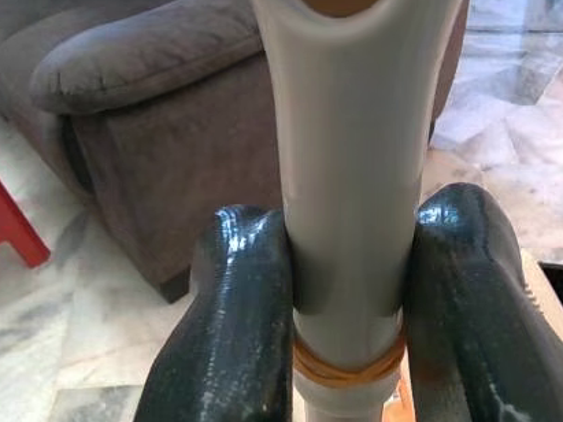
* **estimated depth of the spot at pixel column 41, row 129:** 104 centimeters
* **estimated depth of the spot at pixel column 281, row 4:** 6 centimeters
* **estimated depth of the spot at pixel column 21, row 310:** 119 centimeters
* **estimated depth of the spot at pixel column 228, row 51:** 88 centimeters
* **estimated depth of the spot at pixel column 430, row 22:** 6 centimeters
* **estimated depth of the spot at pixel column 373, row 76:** 6 centimeters
